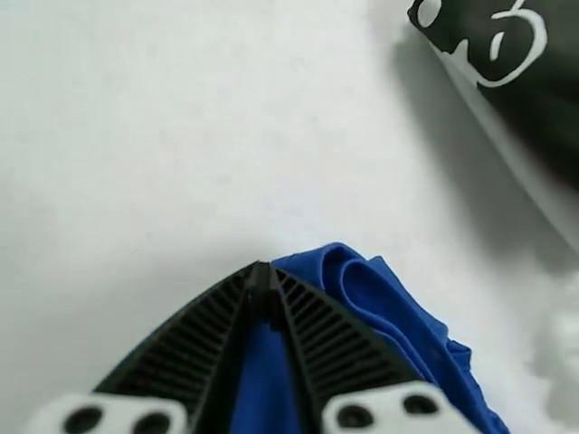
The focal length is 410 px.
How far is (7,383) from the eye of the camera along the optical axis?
17.1 centimetres

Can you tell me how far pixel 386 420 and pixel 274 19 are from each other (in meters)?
0.17

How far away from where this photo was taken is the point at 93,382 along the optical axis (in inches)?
6.72

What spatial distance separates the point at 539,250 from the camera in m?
0.17

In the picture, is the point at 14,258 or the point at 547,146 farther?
the point at 14,258

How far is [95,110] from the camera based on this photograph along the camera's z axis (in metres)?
0.18

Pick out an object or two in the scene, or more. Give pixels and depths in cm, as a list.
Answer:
- blue shirt [389, 303]: 14.4 cm
- dark green shirt [507, 54]: 14.3 cm

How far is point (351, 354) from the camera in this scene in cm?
8.9

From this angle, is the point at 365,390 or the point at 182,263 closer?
the point at 365,390

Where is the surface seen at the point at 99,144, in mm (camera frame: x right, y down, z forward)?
(-85, -32, 183)

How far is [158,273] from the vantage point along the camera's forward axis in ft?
0.58

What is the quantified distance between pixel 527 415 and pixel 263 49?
19.2 centimetres

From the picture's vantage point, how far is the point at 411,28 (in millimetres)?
187

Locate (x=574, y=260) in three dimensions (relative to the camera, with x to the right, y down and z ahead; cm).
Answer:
(12.0, 1.9, 17.3)

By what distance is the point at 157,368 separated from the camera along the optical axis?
8.6 centimetres

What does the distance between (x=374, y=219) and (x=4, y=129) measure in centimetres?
17.0

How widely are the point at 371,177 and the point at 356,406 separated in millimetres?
119

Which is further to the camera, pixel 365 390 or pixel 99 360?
pixel 99 360
